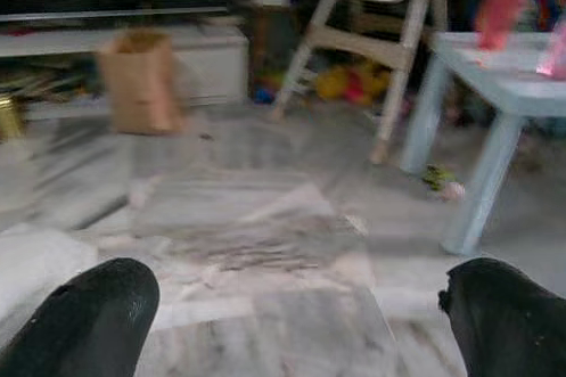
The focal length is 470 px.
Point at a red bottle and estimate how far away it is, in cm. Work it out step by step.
Location: (499, 13)
Opposite edges: (481, 9), (515, 20)
Apparent size = √((515 - 481)² + (20 - 9)²) = 36 px
Real size ≈ 9.6 cm
Distance = focal length × real size / apparent size = 470 × 9.6 / 36 = 125.3 cm
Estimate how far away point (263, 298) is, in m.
1.165
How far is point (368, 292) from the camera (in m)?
1.193
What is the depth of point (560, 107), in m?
1.035
